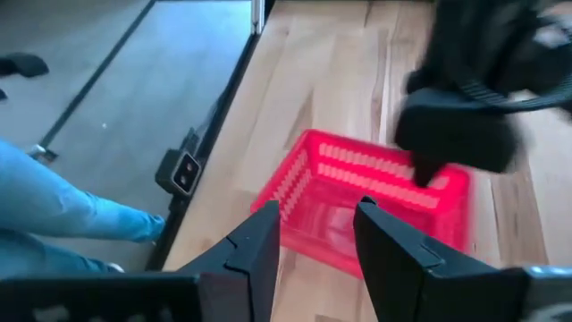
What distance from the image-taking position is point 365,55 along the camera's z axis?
1.568 feet

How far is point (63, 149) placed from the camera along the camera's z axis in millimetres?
1607

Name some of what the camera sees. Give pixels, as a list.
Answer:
- basket (354, 200)

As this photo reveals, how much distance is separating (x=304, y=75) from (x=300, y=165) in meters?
0.20

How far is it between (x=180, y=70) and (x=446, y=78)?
1.91m

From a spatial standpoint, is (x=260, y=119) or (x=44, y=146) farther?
(x=44, y=146)

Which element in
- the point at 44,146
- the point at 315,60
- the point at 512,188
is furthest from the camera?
the point at 44,146

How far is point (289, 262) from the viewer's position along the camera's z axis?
1.059ft

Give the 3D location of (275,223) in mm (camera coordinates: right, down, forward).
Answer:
(-4, 18, 86)

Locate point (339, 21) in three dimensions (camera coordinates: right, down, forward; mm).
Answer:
(91, -262, 535)

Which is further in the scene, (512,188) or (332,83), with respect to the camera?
(332,83)

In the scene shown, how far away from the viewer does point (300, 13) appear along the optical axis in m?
0.56

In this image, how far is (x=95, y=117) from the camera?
1708 millimetres

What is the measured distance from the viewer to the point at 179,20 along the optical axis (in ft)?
7.03

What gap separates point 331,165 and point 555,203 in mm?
249

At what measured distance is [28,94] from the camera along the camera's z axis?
1.90 meters

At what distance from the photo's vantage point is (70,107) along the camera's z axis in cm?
177.9

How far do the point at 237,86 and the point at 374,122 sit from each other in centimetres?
22.9
